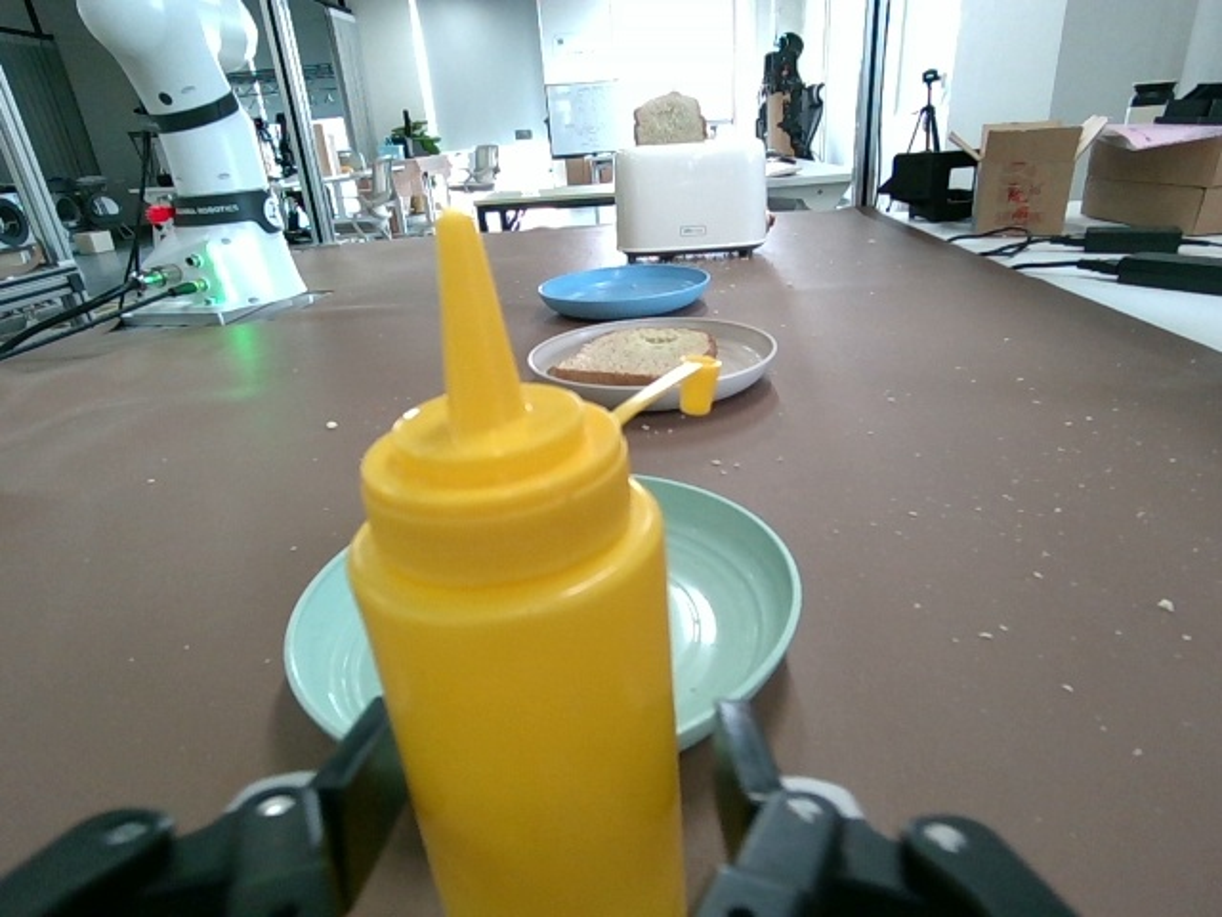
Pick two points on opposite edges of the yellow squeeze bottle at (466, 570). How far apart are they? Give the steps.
Real size ≈ 4.3 cm
Edges: (350, 578), (662, 558)
Size in pixels = √((662 - 350)² + (578 - 558)²) = 313 px
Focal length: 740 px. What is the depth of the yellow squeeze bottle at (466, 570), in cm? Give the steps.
Depth = focal length × real size / size in pixels = 740 × 4.3 / 313 = 10.2 cm
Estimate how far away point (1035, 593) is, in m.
0.310
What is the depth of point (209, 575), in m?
0.369
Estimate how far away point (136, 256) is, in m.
1.041
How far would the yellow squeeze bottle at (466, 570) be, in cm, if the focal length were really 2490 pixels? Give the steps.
Depth = focal length × real size / size in pixels = 2490 × 4.3 / 313 = 34.2 cm
